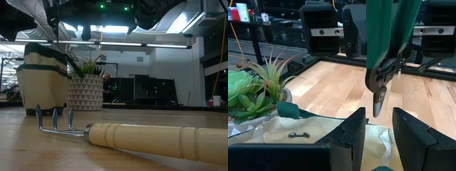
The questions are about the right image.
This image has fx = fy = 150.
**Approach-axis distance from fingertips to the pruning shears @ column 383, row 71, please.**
0.029m.

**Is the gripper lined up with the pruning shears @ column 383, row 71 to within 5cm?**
Yes.

